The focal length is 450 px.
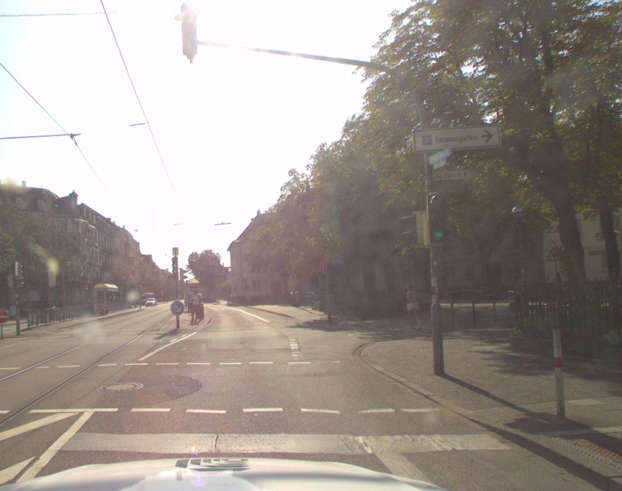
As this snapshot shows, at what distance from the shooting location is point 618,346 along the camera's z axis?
960 centimetres

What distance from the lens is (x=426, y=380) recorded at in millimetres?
7812

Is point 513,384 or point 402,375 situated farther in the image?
point 402,375

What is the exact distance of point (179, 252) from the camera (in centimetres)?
2037

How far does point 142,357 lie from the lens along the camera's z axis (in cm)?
1019

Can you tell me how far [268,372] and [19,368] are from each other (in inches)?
223

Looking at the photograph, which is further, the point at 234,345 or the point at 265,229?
the point at 265,229

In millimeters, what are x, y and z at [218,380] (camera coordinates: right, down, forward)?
(-1642, 2324, 7518)

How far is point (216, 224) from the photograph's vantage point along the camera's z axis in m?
42.1

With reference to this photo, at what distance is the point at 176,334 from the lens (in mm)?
17043

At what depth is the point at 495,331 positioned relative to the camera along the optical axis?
14.5 m

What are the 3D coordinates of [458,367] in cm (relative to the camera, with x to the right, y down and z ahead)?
(254, 221, 879)

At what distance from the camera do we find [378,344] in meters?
13.0

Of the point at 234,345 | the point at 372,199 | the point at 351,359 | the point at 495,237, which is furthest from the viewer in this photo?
the point at 495,237

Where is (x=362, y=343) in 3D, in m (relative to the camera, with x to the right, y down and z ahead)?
(1.37, 2.83, 13.46)

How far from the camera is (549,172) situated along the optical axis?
20.1 m

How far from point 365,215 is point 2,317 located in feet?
62.5

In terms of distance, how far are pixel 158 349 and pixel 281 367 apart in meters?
4.52

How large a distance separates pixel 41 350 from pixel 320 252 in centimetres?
1896

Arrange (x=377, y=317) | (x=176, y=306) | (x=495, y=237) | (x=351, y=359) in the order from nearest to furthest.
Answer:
(x=351, y=359)
(x=176, y=306)
(x=377, y=317)
(x=495, y=237)

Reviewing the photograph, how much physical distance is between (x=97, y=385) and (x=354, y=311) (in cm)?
1984

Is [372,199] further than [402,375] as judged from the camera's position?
Yes

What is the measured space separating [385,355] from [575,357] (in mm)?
3344
